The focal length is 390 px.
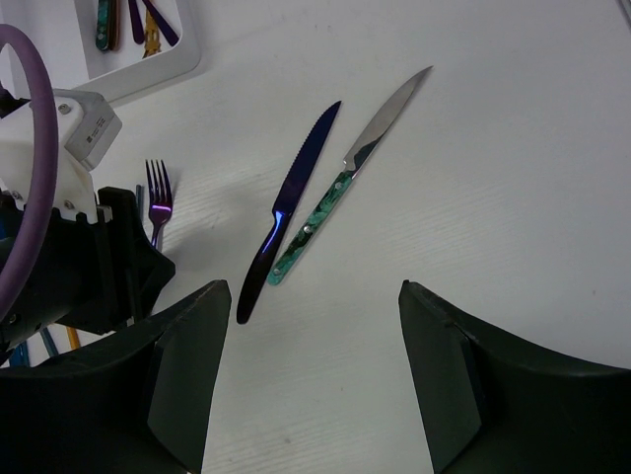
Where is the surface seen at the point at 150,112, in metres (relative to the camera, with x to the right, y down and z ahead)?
(-0.160, -0.122, 0.383)

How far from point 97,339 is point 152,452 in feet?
1.09

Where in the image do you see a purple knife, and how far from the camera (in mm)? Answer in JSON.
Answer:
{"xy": [291, 202], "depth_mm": 344}

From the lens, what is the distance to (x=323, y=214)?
0.33 metres

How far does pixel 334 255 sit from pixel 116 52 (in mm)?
306

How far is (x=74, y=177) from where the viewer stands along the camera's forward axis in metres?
0.21

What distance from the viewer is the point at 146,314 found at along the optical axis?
298 mm

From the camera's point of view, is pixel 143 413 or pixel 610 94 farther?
pixel 610 94

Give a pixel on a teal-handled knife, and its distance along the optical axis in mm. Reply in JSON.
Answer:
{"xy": [340, 193], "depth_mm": 334}

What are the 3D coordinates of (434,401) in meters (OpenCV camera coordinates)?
(0.033, 0.045, 0.106)

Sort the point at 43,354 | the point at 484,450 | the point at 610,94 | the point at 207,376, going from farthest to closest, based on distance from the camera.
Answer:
the point at 43,354 > the point at 610,94 > the point at 207,376 > the point at 484,450

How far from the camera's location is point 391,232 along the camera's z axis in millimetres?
327

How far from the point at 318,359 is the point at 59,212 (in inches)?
8.58

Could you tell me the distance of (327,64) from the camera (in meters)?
0.35

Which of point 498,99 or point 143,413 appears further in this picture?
point 498,99

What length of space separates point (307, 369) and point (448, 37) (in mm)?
313

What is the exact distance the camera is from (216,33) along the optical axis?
14.94 inches

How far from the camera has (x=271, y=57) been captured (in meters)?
0.37

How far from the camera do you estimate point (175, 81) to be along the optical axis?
15.02 inches
